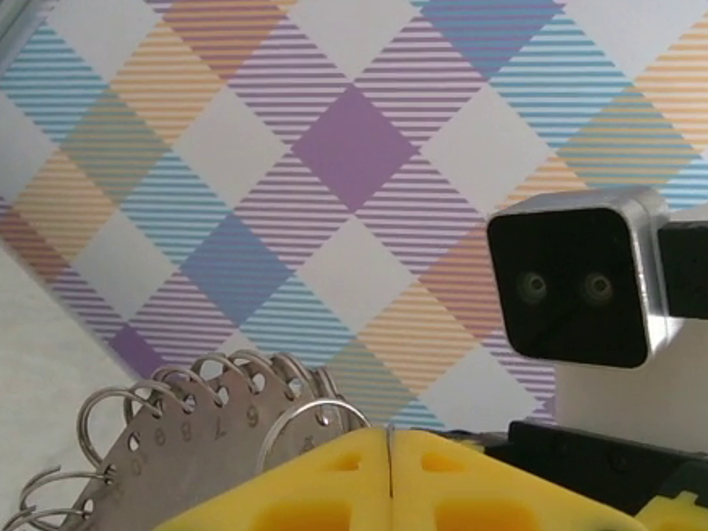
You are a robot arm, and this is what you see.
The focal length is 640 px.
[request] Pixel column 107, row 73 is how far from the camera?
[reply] 632 mm.
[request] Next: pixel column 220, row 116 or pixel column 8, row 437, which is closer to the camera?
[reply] Pixel column 8, row 437.
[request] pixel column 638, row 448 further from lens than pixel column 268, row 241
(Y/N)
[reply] N.
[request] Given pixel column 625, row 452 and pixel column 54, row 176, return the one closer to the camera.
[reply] Pixel column 625, row 452.
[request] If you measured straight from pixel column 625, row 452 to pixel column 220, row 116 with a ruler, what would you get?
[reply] 542 mm.
